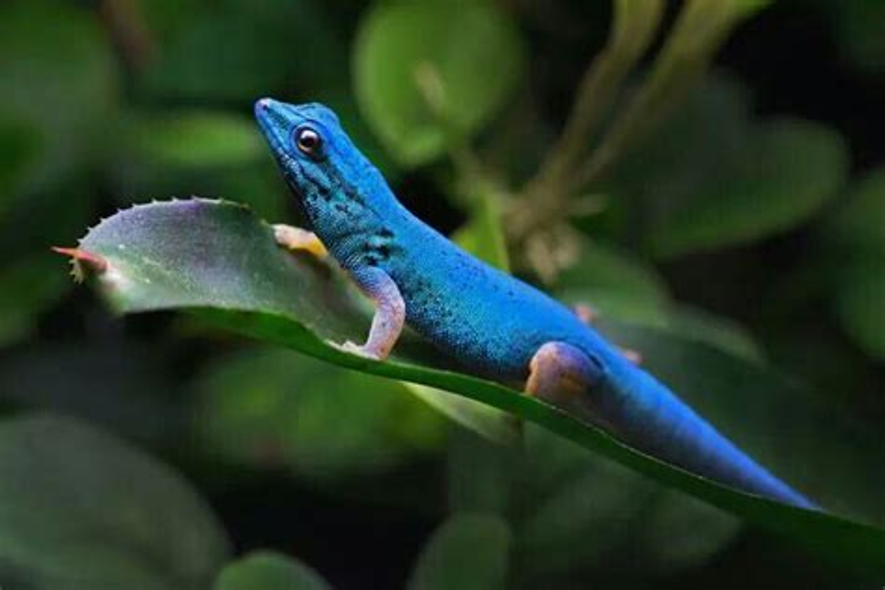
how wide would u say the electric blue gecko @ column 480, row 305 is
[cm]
0.9 centimeters

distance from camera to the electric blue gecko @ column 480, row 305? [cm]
20.5 centimeters

